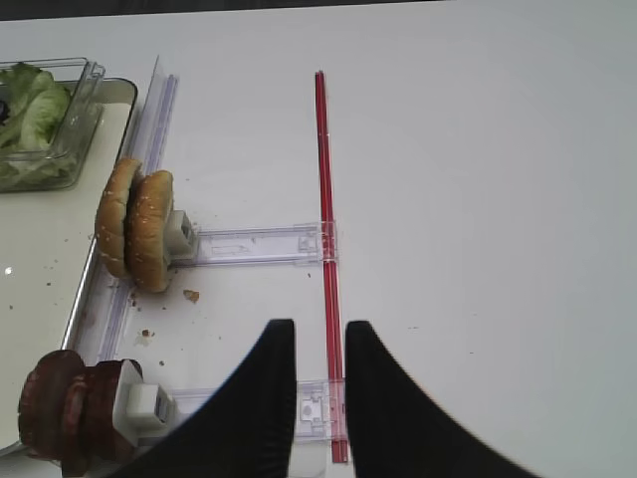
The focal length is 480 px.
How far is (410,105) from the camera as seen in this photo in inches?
20.19

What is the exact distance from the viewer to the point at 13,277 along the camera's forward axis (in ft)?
1.29

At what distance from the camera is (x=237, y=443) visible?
0.07 m

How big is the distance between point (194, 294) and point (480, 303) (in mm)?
221

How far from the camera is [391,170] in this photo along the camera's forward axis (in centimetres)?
45.7

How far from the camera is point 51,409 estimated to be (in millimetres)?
266

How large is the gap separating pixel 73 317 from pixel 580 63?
0.56 metres

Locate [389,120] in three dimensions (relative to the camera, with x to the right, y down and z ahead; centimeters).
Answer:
(7.0, -10.6, 49.9)

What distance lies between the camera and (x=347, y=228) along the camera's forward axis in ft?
1.37

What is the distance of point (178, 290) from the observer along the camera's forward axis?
1.263ft

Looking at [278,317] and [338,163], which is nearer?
[278,317]

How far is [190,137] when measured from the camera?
0.49 m

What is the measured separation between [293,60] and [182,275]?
299 mm

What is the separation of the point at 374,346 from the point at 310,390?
0.819 feet

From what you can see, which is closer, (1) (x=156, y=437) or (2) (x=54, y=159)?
(1) (x=156, y=437)

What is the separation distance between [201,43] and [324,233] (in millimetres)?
322

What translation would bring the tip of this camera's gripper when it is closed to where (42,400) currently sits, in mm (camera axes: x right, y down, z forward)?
(-150, 62, 144)

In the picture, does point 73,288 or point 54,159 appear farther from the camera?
point 54,159

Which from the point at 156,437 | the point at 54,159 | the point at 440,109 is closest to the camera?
the point at 156,437

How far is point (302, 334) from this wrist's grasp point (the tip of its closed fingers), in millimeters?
246

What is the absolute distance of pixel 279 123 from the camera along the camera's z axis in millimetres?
500

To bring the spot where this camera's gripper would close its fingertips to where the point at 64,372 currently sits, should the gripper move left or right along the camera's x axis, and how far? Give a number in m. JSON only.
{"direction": "left", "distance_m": 0.147}

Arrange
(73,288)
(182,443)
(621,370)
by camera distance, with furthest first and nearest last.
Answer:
(73,288) → (621,370) → (182,443)

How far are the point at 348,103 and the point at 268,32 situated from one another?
6.50 inches

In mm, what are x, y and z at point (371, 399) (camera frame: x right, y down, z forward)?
(8, 30, 82)

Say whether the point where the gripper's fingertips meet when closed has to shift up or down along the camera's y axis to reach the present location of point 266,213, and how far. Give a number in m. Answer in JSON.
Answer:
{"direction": "up", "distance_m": 0.042}

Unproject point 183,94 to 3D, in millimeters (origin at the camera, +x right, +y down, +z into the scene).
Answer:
(-150, -141, 532)
